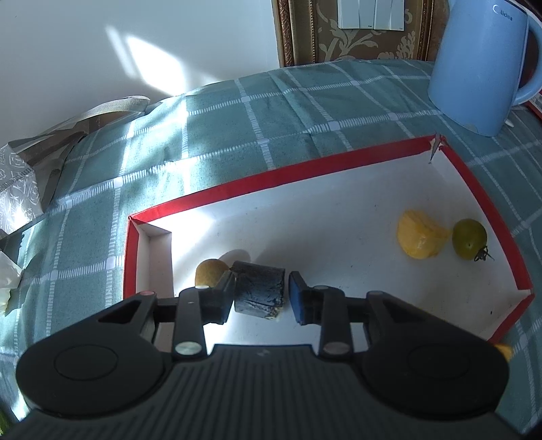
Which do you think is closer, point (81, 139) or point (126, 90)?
point (81, 139)

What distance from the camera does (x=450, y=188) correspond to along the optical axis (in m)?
0.206

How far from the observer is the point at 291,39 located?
15.05 inches

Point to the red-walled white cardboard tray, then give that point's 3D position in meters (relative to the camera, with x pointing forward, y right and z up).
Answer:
(305, 172), at (0.212, 0.037, 0.036)

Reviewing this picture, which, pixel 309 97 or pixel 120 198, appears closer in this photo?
pixel 120 198

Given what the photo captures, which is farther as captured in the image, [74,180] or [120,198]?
[74,180]

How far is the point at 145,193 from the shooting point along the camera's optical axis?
0.256m

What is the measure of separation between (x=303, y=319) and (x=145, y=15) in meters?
0.559

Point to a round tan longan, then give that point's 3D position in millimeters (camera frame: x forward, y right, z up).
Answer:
[210, 271], at (168, -36, -39)

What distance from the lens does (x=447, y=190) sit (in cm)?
20.7

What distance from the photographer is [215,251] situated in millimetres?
205

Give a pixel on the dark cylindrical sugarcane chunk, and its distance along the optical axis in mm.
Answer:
[259,291], 139 mm

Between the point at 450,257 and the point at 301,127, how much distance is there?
0.215 metres

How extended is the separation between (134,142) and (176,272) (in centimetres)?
22.1

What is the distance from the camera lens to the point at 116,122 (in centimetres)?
36.5

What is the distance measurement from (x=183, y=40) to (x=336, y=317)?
55.3 cm

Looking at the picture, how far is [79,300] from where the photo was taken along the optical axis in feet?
0.631

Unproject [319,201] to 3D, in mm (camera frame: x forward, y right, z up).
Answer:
(217, 50, 12)

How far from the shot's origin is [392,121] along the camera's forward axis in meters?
0.279

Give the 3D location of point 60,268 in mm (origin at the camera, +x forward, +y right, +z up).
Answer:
(214, -228, -61)
